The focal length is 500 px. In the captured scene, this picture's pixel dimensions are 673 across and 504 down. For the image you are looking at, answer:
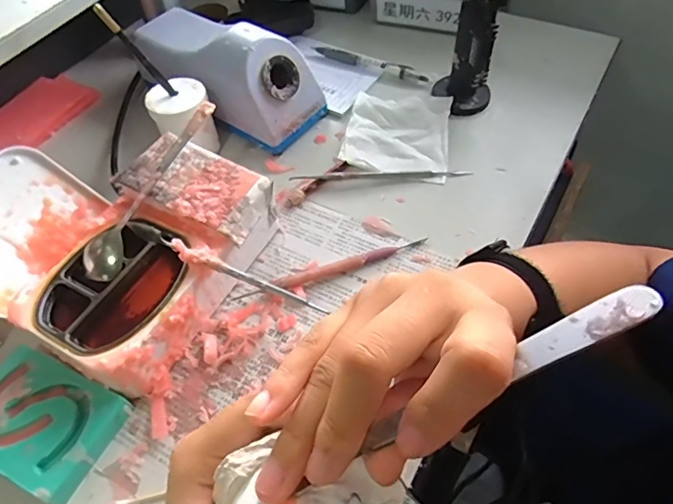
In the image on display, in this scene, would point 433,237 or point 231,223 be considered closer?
point 231,223

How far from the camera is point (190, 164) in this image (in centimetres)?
41.3

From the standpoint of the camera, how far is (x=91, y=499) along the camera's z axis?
32.8 cm

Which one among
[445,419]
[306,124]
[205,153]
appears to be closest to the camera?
[445,419]

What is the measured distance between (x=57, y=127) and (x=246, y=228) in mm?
325

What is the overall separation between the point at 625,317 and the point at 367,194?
1.076 ft

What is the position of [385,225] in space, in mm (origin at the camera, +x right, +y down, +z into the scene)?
(44, -24, 447)

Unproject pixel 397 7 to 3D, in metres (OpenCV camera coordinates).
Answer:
(0.075, -0.302, 0.616)

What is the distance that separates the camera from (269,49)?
18.66 inches

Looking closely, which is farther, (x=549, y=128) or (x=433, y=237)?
(x=549, y=128)

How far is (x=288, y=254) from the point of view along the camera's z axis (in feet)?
1.43

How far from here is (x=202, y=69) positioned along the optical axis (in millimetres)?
500

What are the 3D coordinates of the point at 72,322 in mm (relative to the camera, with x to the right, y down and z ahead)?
(-188, 50, 353)

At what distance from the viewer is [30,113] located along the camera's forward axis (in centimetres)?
56.4

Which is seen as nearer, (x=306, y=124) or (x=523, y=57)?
(x=306, y=124)

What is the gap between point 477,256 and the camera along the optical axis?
0.992ft

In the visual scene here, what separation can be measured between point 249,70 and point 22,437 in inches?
13.72

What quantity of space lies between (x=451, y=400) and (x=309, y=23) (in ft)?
1.94

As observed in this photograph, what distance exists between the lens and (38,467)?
12.73 inches

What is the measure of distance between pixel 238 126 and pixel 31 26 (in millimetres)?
196

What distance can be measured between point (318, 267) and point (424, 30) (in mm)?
382

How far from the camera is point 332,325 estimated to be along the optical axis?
0.635 feet

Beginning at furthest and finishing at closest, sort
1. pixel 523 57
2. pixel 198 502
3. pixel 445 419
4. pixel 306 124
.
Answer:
pixel 523 57, pixel 306 124, pixel 198 502, pixel 445 419
